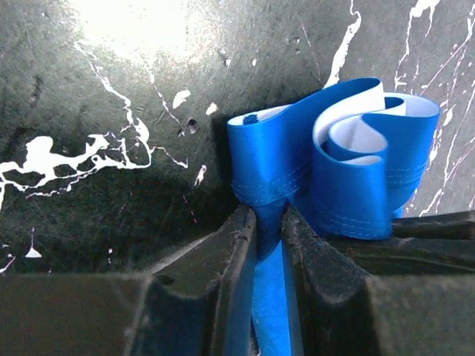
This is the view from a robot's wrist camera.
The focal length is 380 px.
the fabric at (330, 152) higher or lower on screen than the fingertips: higher
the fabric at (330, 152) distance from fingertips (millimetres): 36
